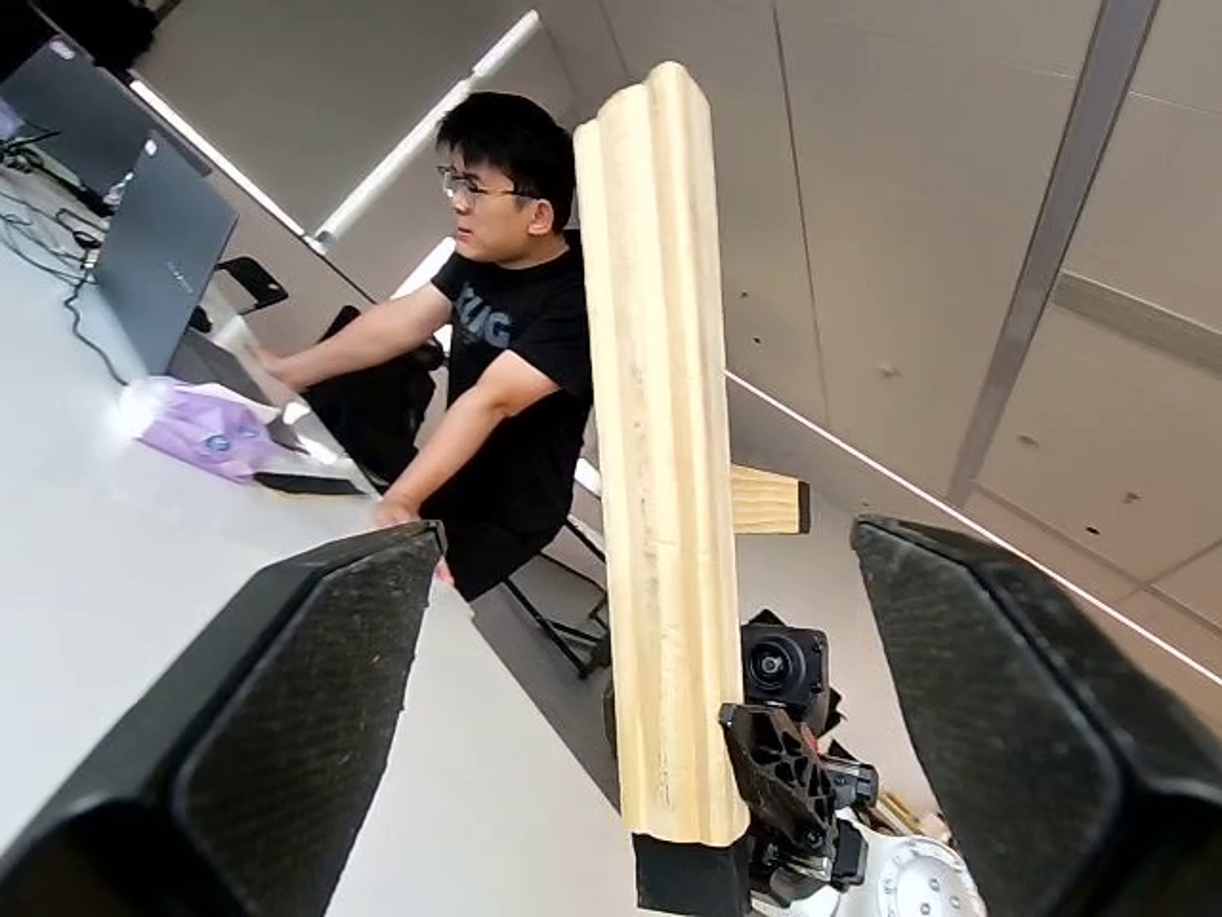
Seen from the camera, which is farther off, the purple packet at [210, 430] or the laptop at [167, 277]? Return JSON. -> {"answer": "laptop"}
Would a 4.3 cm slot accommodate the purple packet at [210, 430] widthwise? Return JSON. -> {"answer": false}
